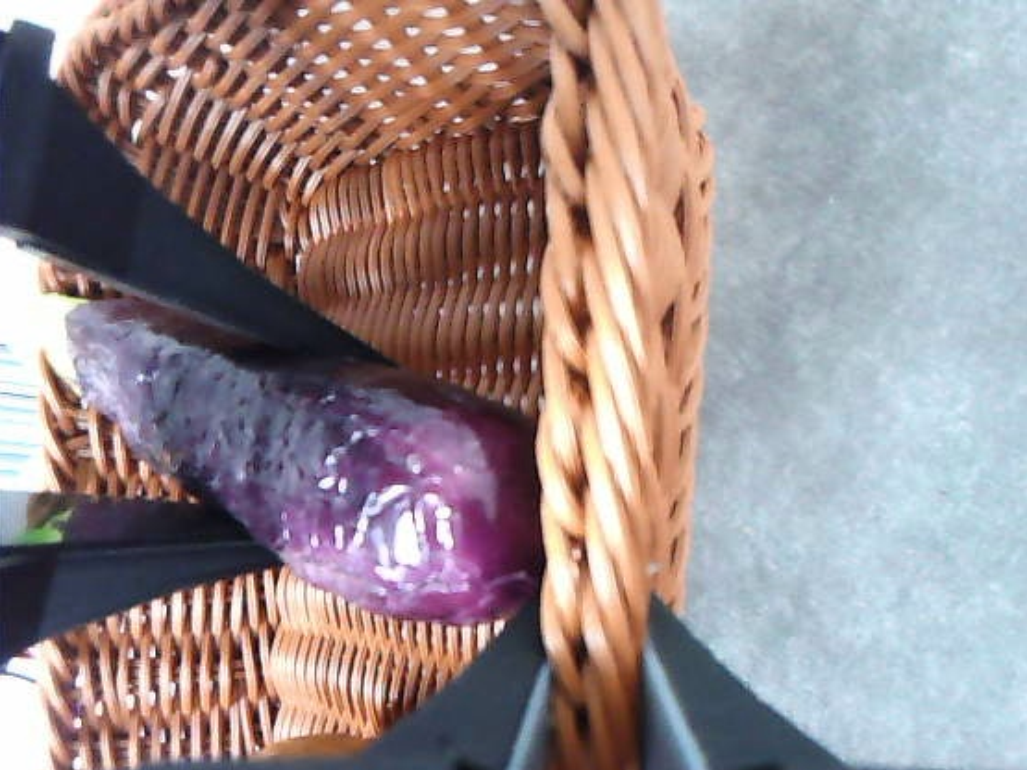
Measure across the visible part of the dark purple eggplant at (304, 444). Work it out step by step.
Real size ~ 3.0 cm
Edges: (276, 553), (326, 361)
Apparent size = sqrt((326 - 276)**2 + (553 - 361)**2) = 198 px
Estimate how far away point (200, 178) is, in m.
0.226
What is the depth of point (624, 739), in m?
0.102
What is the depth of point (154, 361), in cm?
15.5
